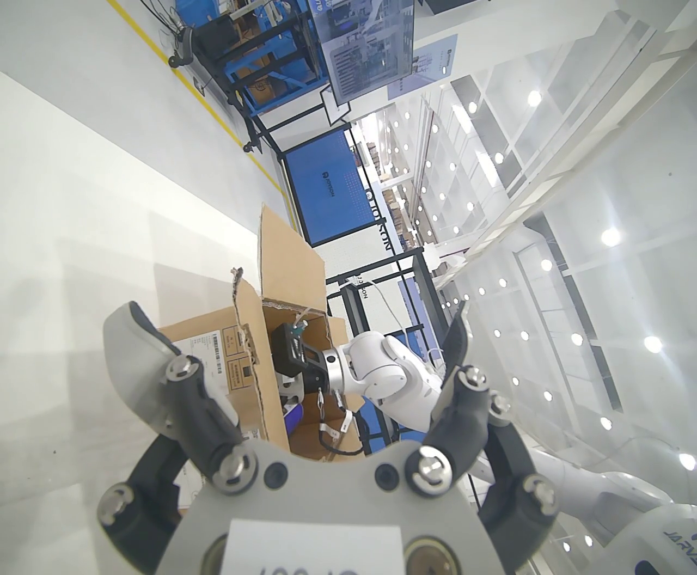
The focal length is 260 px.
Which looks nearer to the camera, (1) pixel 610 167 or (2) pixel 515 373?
(1) pixel 610 167

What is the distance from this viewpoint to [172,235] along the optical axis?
1.367 feet

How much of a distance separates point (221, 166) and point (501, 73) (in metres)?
4.279

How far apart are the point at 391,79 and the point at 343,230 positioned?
5.498 feet

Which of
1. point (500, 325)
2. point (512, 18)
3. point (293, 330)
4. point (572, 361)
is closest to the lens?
point (293, 330)

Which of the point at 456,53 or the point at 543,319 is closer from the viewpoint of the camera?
the point at 456,53

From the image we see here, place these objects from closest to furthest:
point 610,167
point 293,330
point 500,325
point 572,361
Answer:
point 293,330, point 610,167, point 572,361, point 500,325

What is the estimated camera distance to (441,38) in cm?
261.2

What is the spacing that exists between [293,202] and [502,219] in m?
3.480

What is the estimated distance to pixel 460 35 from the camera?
8.543 ft

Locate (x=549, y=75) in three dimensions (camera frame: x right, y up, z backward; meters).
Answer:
(2.875, 2.873, -3.147)

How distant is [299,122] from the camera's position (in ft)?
10.942

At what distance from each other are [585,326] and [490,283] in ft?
6.171

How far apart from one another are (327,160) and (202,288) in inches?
141.35

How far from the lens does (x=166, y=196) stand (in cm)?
42.7

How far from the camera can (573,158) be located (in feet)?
11.126

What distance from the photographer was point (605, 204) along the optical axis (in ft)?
10.739

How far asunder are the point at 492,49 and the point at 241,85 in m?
2.912

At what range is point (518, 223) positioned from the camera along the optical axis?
4503 mm

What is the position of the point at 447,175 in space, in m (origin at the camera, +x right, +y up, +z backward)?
(2.299, 2.350, -5.149)

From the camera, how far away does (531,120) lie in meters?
3.653

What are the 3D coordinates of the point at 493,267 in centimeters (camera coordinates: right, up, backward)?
(346.5, 54.5, -556.8)

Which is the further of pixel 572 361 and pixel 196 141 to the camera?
pixel 572 361
